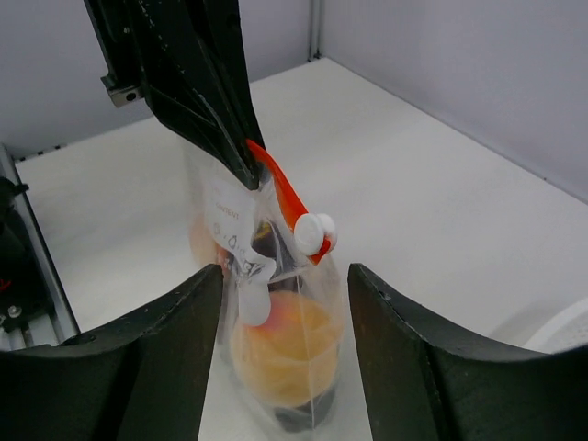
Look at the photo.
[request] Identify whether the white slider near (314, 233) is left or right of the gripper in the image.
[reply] Right, I think.
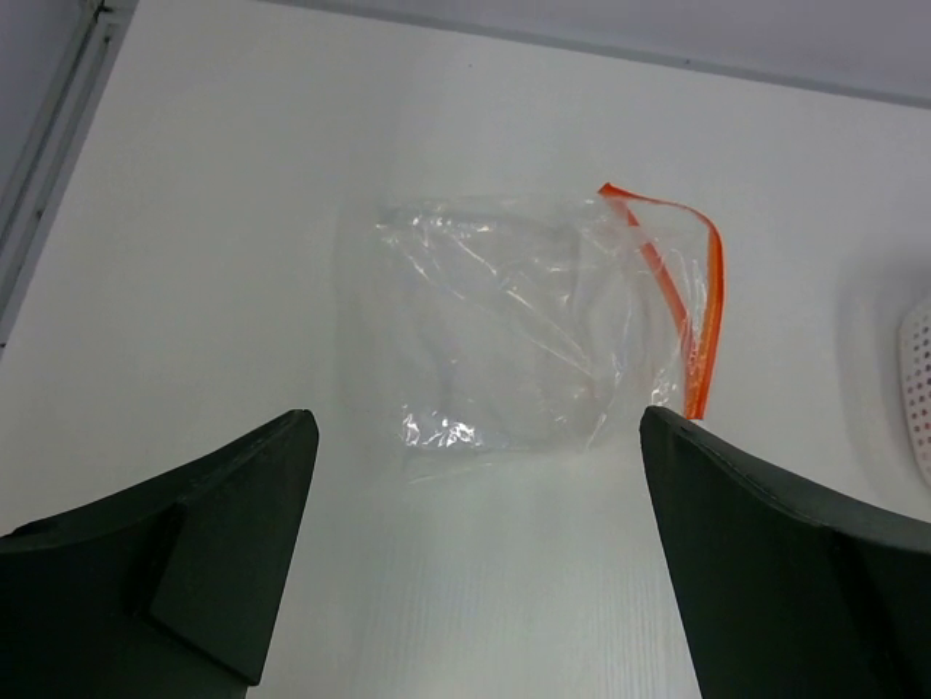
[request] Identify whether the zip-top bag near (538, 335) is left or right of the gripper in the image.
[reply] Right, I think.
